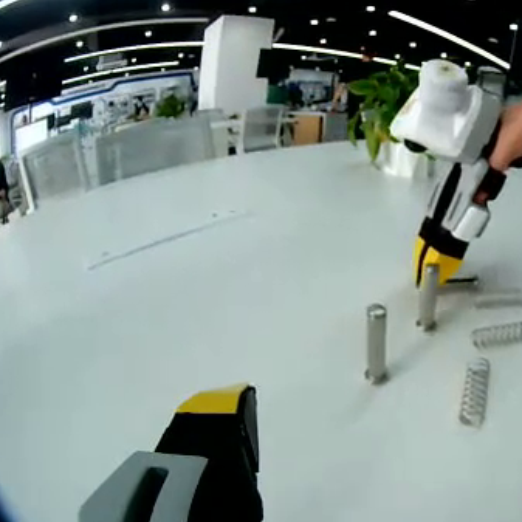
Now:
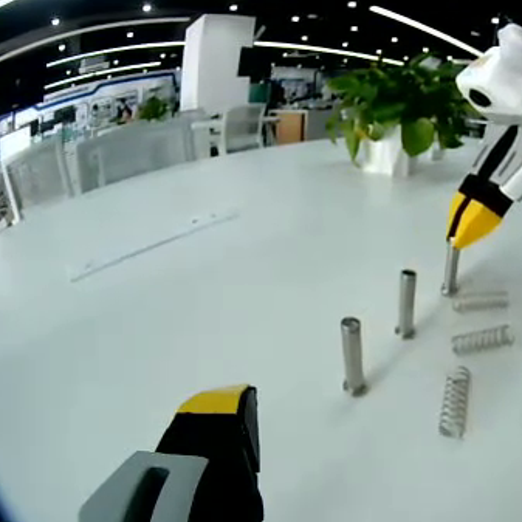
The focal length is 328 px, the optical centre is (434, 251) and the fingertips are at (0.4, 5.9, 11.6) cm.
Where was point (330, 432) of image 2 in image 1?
[348, 422]
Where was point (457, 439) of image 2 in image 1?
[475, 429]
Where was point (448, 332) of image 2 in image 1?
[468, 326]
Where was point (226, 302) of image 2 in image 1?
[243, 296]
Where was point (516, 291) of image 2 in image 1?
out of view
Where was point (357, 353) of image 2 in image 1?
[380, 341]
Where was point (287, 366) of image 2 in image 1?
[301, 361]
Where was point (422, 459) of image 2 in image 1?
[437, 450]
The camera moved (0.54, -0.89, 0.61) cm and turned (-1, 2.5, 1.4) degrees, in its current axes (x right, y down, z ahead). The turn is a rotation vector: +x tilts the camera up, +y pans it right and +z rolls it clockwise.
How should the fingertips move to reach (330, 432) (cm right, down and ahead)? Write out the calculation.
In image 1: (348, 422)
Lens distortion: too large to triangulate
Estimated depth ≈ 16.8 cm
Right of the camera ≈ -6.3 cm
Down from the camera ≈ 10.9 cm
From the fingertips = (right, down, depth) − fingertips = (-6.3, 10.9, 16.8) − (0.4, 5.9, 11.6) = (-6.7, 5.0, 5.2) cm
If I closed now, would that point be between the fingertips? no
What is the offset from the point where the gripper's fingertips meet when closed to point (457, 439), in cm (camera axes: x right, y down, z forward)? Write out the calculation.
In image 1: (475, 429)
Lens distortion: too large to triangulate
Estimated depth ≈ 17.5 cm
Right of the camera ≈ 1.4 cm
Down from the camera ≈ 11.4 cm
From the fingertips = (right, down, depth) − fingertips = (1.4, 11.4, 17.5) − (0.4, 5.9, 11.6) = (1.0, 5.5, 5.9) cm
If I closed now, would that point be between the fingertips? no
